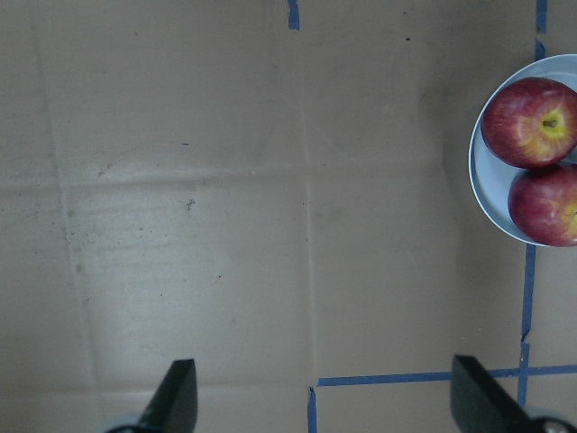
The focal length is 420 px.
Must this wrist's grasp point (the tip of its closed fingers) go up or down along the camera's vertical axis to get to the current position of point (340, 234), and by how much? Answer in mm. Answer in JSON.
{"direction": "up", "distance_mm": 39}

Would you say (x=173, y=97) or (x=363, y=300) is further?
(x=363, y=300)

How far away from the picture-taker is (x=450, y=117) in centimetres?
41.1

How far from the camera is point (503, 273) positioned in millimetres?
441

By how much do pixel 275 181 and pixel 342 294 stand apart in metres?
0.139

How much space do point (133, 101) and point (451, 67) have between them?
0.310 m

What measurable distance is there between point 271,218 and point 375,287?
13.2cm

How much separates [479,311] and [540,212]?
0.134 metres

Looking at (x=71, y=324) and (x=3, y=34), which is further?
(x=71, y=324)

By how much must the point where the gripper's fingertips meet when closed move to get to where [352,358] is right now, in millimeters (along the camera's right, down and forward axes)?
(54, 99, 298)

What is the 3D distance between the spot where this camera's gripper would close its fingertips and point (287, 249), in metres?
0.277

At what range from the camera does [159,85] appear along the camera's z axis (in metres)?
0.405

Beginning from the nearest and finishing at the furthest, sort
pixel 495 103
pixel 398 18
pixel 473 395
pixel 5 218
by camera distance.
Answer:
pixel 473 395, pixel 495 103, pixel 398 18, pixel 5 218

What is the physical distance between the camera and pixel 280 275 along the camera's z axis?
0.440 meters

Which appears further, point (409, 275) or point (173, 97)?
point (409, 275)

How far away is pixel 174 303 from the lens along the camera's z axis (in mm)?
445

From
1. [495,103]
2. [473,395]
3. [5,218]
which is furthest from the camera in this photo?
[5,218]

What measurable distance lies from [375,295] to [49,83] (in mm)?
391

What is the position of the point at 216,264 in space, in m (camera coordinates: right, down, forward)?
(-0.081, 0.054, 0.438)

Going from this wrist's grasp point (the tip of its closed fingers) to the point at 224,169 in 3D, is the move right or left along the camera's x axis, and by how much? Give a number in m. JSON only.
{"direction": "left", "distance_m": 0.081}

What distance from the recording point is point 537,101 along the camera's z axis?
34.4 centimetres

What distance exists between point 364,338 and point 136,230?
26.8 centimetres

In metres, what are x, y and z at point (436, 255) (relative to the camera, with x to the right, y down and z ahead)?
(0.150, 0.044, 0.437)

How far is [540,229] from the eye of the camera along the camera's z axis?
1.234 ft

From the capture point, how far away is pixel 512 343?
455mm

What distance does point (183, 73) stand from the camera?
40.3 centimetres

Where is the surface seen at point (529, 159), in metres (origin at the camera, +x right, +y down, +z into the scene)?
(0.202, -0.047, 0.357)
